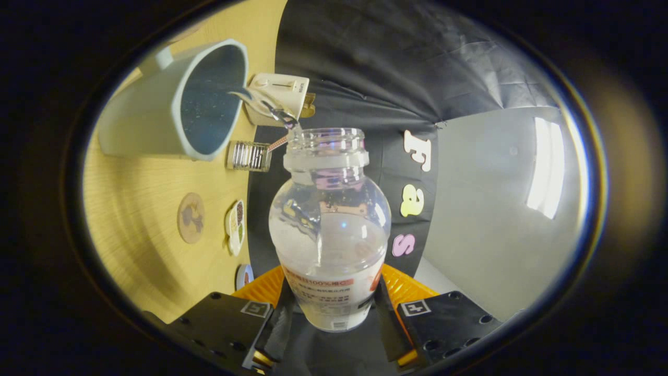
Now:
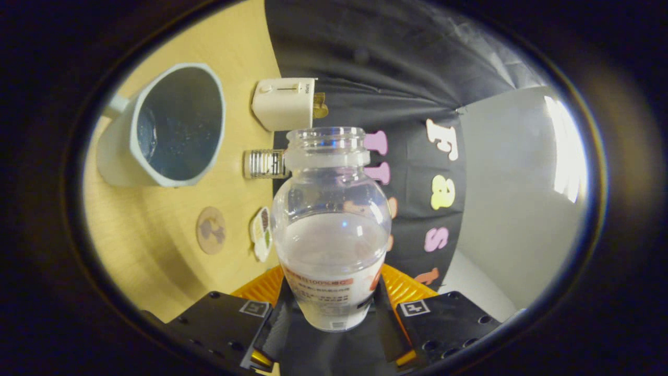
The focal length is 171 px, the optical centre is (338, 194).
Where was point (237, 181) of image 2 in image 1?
[220, 170]
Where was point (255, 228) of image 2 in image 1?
[231, 220]
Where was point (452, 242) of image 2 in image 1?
[418, 248]
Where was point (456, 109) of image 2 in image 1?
[435, 123]
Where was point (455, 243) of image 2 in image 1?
[421, 249]
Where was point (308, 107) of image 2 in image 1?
[298, 106]
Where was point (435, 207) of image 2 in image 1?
[404, 214]
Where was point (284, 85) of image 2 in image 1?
[279, 82]
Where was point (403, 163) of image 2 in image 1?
[376, 170]
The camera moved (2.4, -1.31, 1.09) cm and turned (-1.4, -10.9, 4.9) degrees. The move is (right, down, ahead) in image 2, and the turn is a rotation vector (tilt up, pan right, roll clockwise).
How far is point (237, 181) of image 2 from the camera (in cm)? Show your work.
Same point in image 1: (220, 170)
Lens distortion: too large to triangulate
Estimated depth ≈ 32.6 cm
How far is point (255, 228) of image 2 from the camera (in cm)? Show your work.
Same point in image 1: (231, 220)
Lens distortion: too large to triangulate
Estimated depth ≈ 38.0 cm
